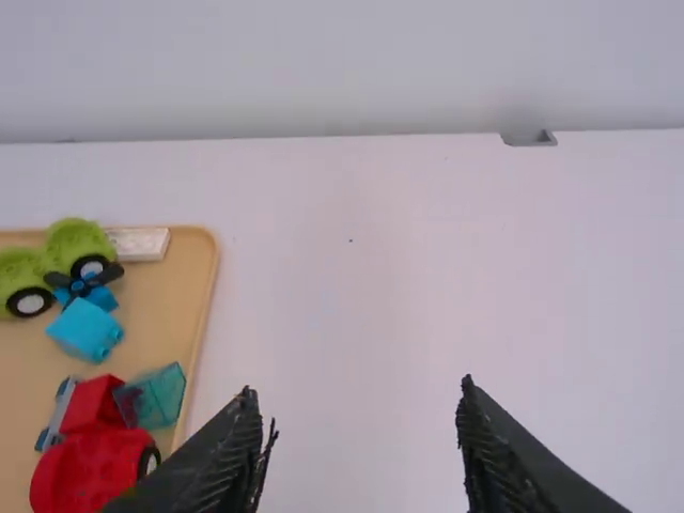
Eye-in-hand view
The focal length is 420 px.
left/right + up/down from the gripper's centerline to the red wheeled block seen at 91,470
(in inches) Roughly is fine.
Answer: 6 inches left and 5 inches down
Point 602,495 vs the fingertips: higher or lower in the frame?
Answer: lower
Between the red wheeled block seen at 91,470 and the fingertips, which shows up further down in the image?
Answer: the red wheeled block seen at 91,470
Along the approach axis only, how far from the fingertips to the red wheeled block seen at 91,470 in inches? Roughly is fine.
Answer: about 3 inches
